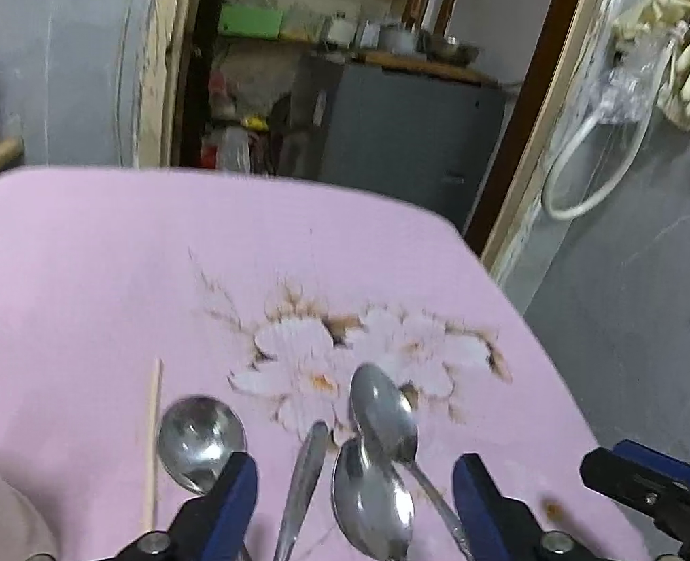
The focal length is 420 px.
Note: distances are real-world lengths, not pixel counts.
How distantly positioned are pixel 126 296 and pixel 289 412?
0.14 meters

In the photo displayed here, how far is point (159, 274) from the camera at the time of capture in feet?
0.93

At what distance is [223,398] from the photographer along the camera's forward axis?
21.0 centimetres

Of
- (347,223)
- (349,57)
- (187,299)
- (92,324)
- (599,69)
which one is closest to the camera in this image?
(92,324)

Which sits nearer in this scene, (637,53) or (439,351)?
(439,351)

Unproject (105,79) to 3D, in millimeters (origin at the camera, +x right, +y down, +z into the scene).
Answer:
(-359, -325, 511)

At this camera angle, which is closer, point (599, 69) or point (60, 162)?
point (60, 162)

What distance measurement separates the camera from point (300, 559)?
0.465 ft

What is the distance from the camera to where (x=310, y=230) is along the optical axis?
36.9 cm

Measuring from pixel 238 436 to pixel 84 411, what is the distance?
0.09 meters

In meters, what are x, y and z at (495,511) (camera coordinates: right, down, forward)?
(0.035, 0.052, 0.081)

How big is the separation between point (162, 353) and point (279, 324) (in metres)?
0.08

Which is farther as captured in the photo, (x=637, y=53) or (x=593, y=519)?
(x=637, y=53)

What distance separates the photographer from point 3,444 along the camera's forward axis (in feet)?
0.48

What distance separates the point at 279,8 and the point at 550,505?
197.1 centimetres

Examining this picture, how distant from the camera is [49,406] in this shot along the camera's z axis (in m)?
0.17

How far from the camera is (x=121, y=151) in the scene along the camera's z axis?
0.58 metres

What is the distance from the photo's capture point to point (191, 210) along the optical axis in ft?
1.12

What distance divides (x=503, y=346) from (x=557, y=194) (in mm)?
606

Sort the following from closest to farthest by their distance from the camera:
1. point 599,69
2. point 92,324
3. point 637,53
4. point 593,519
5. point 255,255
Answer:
point 593,519
point 92,324
point 255,255
point 637,53
point 599,69

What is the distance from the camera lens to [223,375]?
224 mm

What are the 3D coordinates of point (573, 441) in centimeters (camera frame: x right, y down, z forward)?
(15.1, 10.0, 23.0)

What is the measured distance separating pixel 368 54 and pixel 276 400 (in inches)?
39.79
